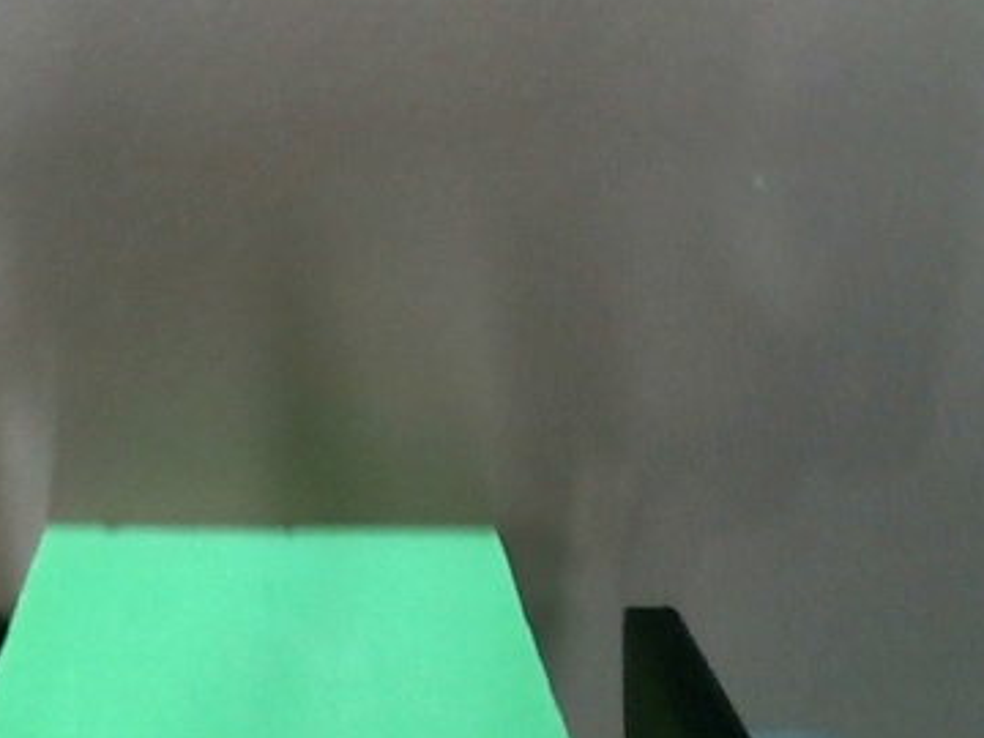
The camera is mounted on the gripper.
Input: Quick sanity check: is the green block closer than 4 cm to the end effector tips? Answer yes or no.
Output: No.
